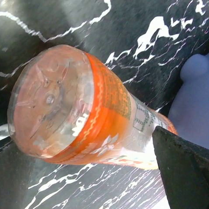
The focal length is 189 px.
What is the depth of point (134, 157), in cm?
14.9
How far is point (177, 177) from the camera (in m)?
0.103
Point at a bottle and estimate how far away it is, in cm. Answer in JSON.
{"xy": [60, 104], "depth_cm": 9.5}
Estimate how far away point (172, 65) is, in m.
0.216
